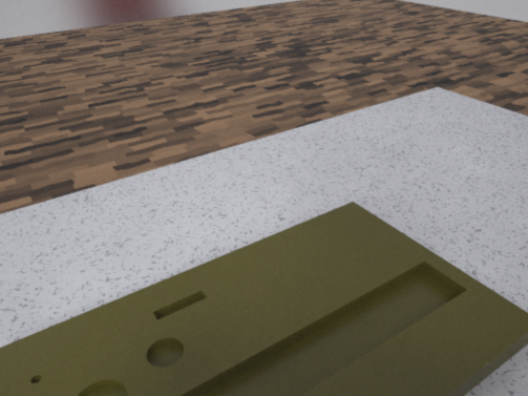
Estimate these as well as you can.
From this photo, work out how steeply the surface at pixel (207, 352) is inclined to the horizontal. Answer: 0°
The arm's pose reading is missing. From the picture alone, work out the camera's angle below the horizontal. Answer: 31°
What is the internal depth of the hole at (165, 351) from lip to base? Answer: 0.5 cm
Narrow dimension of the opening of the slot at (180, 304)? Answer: 0.6 cm
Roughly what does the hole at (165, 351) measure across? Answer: 1.6 cm
